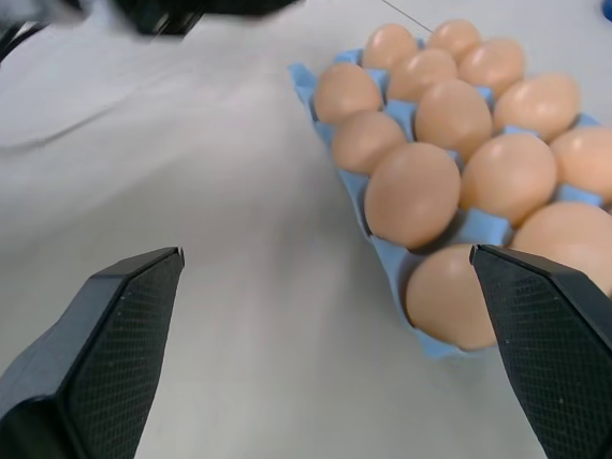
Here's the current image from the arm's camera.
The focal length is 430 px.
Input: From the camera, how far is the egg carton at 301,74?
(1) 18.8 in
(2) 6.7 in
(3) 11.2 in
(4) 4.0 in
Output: 3
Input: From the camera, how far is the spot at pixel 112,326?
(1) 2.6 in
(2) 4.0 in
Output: 1
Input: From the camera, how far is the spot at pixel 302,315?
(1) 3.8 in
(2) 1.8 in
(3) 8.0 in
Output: 3
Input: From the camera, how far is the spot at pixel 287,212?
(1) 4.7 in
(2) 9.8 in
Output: 2
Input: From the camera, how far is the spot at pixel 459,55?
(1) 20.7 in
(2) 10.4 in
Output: 2
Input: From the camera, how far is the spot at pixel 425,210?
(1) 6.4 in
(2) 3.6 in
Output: 1
